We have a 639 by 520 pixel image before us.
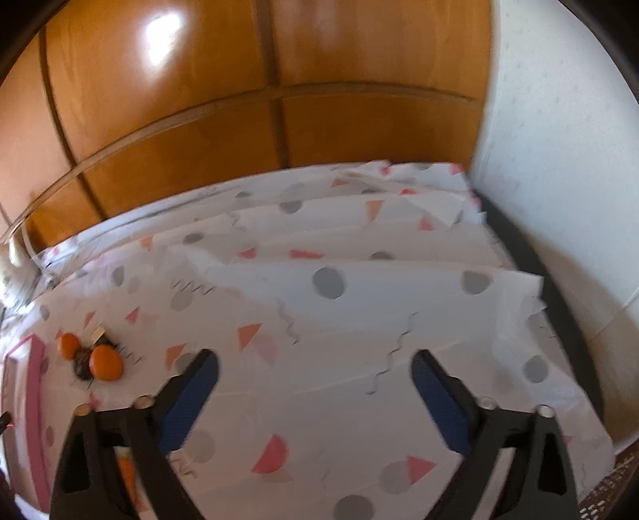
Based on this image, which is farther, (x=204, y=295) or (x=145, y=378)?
(x=204, y=295)

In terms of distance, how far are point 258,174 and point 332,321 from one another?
279mm

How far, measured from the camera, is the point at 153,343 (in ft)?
0.738

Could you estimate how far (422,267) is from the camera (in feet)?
0.664

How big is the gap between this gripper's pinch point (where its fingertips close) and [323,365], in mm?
84

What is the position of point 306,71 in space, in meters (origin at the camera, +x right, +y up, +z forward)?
(-0.011, 0.293, 0.256)

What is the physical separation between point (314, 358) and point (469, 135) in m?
0.488

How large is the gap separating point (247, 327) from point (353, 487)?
17.7 cm

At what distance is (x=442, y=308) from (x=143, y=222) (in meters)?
0.445

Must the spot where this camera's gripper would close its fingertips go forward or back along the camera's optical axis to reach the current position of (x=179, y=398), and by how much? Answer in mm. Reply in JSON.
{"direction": "back", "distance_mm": 57}

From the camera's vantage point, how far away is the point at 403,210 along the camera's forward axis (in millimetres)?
296

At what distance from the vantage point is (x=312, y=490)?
137mm

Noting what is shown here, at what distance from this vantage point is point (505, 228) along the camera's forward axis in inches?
12.13

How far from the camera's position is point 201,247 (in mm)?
278

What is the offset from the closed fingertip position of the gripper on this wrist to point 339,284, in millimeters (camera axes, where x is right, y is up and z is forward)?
(22, 31, 93)

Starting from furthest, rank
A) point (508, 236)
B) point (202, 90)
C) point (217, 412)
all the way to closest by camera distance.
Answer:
point (508, 236), point (202, 90), point (217, 412)

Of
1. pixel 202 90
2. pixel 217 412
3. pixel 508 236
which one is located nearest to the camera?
pixel 217 412

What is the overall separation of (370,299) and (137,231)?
14.87 inches

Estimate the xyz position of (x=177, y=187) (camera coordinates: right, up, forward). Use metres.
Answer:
(-0.236, 0.158, 0.358)

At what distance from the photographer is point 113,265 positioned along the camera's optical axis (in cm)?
28.1

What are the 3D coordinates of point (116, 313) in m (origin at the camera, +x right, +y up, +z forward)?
(-0.268, -0.046, 0.251)

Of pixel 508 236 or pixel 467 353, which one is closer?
pixel 467 353

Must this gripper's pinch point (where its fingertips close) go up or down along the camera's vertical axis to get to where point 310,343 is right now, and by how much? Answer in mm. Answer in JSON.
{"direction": "down", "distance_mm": 22}

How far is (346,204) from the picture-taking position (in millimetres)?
295

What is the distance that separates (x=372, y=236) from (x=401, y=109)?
238mm

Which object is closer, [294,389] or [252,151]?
[294,389]

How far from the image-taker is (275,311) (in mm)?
243
